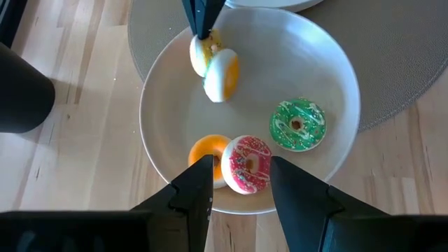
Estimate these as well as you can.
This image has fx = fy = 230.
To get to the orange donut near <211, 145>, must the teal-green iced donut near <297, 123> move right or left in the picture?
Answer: left
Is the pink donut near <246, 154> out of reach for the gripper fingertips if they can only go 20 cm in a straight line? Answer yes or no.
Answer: no
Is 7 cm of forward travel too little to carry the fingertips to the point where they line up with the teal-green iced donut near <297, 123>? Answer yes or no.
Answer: yes
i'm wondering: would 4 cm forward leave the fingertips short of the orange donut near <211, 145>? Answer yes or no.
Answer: yes
